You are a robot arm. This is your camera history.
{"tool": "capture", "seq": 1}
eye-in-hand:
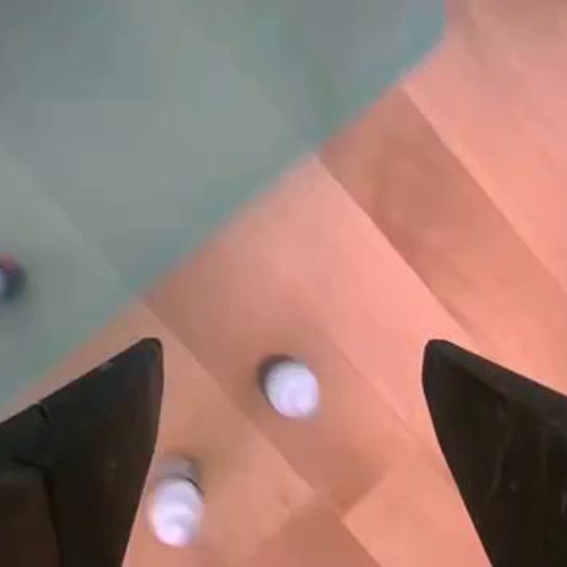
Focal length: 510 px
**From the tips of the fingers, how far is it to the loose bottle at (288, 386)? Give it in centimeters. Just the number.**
7.9

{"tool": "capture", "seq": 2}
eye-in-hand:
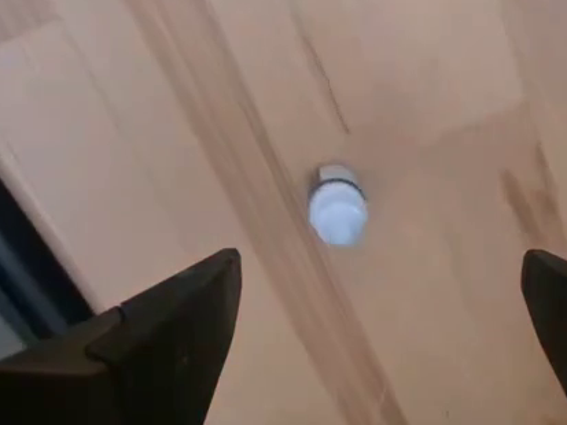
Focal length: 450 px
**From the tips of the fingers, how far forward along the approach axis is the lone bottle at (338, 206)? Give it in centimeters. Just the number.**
4.3

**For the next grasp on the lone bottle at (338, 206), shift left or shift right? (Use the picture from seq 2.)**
left

